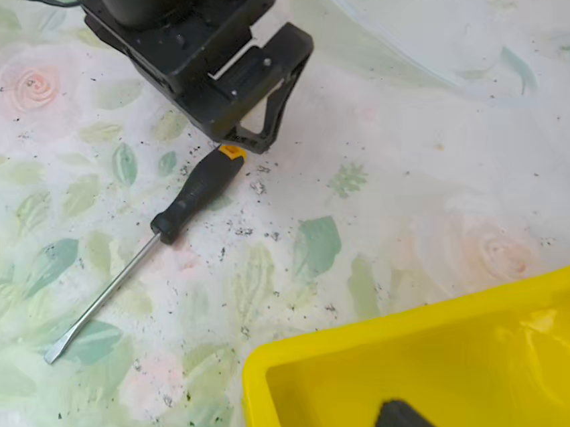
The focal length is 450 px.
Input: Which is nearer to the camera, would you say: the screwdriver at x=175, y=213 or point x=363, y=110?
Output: The screwdriver at x=175, y=213
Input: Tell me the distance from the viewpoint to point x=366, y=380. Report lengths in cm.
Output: 29.5 cm
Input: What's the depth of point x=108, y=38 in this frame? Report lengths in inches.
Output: 8.6 in
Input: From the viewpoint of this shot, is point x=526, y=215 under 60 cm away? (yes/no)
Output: Yes
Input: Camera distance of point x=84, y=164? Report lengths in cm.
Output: 31.1 cm
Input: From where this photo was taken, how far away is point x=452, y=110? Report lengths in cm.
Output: 42.2 cm
